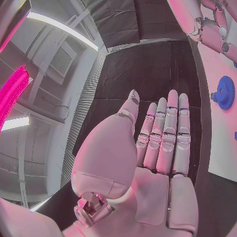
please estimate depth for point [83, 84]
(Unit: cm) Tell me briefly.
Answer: About 151.3 centimeters from the camera.
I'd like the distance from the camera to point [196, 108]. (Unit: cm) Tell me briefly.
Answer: Somewhere near 47.2 centimeters.
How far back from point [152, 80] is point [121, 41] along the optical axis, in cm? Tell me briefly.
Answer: I'd say 32.4 centimeters.
